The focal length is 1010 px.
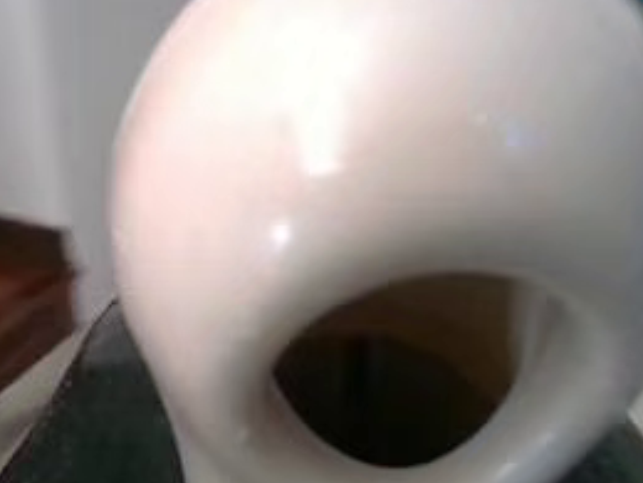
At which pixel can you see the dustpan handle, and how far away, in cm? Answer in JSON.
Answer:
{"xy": [401, 392], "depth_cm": 6.1}

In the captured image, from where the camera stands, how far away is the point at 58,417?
0.068 metres

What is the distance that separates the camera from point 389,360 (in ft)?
0.196

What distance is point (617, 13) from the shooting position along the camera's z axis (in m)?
0.060

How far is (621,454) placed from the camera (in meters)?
0.071
